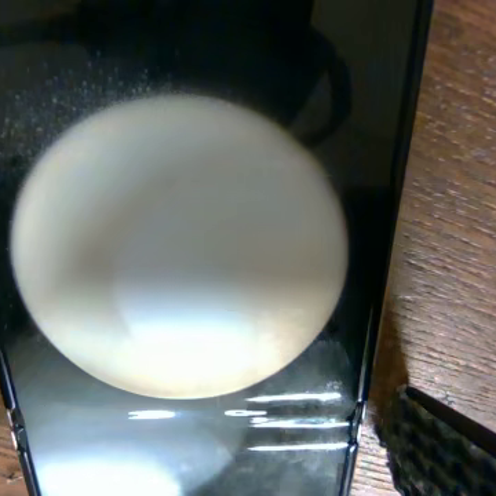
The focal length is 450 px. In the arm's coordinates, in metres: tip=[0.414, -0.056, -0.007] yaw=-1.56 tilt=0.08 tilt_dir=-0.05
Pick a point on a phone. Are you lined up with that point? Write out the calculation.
Phone: at (31, 62)
Where the gripper would land: (187, 407)
Offset right in the picture ~ -0.025 m
Offset up in the picture ~ 0.068 m
Picture right, in the arm's axes = (cos(yaw), sin(yaw)) = (cos(-1.56), sin(-1.56)) = (0.011, -1.000)
Picture up, in the arm's axes = (-sin(yaw), cos(yaw)) = (1.000, 0.011)
Move = offset right * picture right + offset up * picture up = -0.025 * (0.011, -1.000) + 0.068 * (1.000, 0.011) = (0.068, 0.026) m
Goal = tip + move = (0.414, -0.056) + (0.068, 0.026) = (0.482, -0.030) m
Length of the move = sqrt(0.068**2 + 0.026**2) = 0.073 m
Lined up (within 0.02 m)? 0.073 >= 0.02, so no
